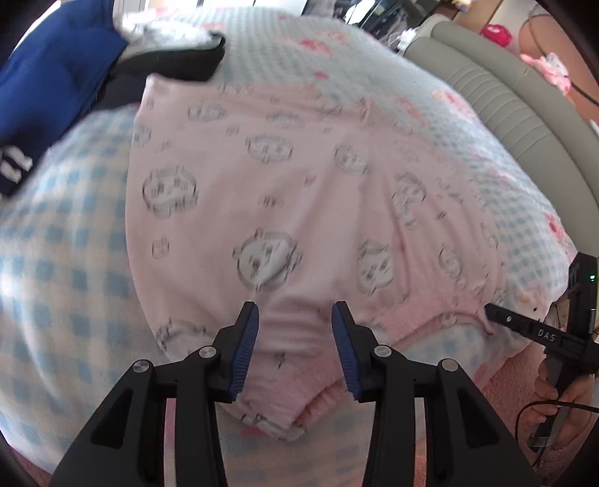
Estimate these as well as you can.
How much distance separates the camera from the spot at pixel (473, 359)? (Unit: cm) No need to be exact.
approximately 15 cm
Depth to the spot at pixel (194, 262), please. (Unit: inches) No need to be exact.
approximately 5 in
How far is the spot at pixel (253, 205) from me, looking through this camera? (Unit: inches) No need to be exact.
approximately 6 in
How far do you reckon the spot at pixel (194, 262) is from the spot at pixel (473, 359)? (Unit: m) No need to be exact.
approximately 0.25 m
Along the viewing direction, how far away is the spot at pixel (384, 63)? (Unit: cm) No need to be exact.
approximately 60 cm
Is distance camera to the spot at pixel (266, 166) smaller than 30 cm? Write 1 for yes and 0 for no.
1
